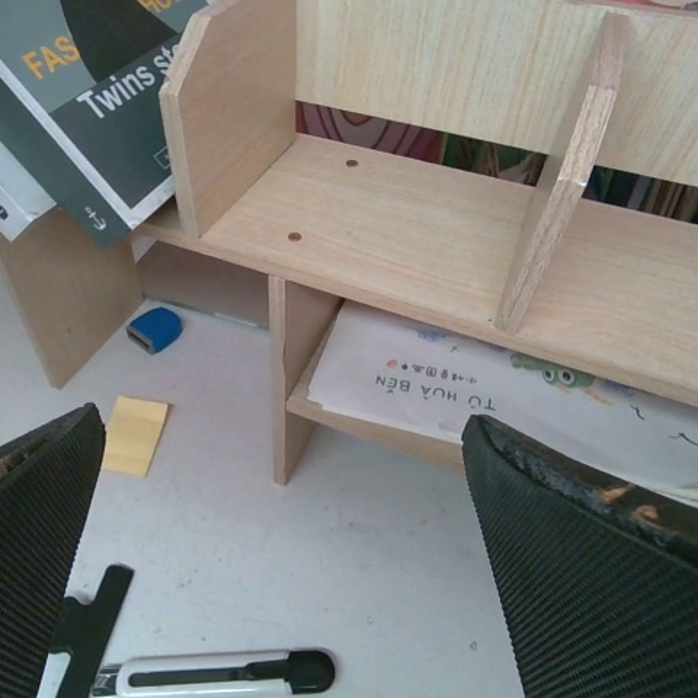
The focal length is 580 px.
axial distance tip to the spiral notebook at (396, 371): 0.179 m
the spiral notebook at (396, 371) L/R: right
